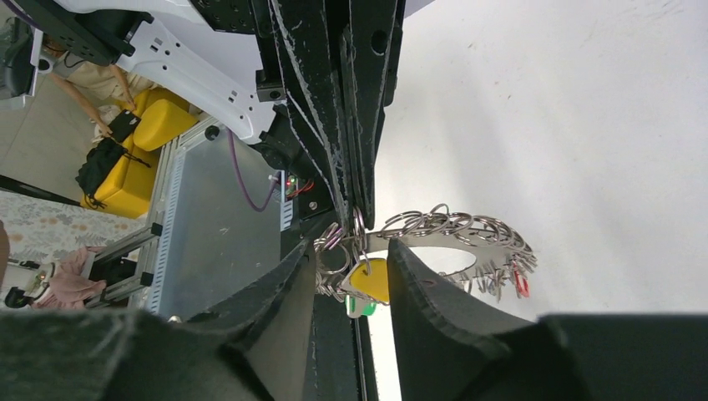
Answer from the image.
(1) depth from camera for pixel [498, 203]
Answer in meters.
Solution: Roughly 0.456m.
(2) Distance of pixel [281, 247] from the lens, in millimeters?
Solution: 627mm or so.
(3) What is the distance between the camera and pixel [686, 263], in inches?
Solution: I'd say 13.2in.
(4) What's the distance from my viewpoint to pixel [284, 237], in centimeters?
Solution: Roughly 63.3cm.
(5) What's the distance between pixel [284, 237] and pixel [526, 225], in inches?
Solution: It comes to 15.3in.
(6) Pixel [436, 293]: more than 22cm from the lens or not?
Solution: No
